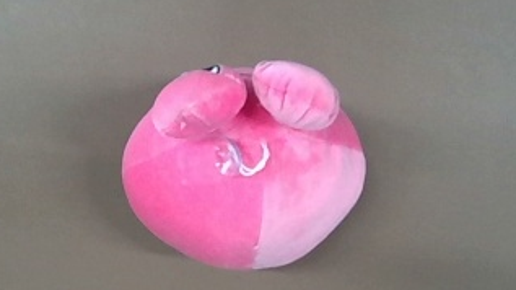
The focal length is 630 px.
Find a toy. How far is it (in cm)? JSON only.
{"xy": [243, 162], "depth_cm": 40.9}
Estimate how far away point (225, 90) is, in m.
0.37
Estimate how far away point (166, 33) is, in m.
0.55
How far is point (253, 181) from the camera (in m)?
0.41
